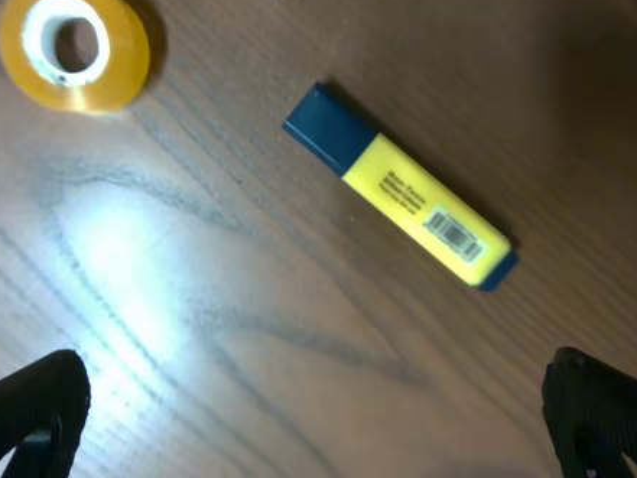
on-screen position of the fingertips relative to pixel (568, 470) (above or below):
above
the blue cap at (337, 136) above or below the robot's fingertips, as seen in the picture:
above
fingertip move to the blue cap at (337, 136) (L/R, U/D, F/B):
10 millimeters right / 21 millimeters up / 116 millimeters forward
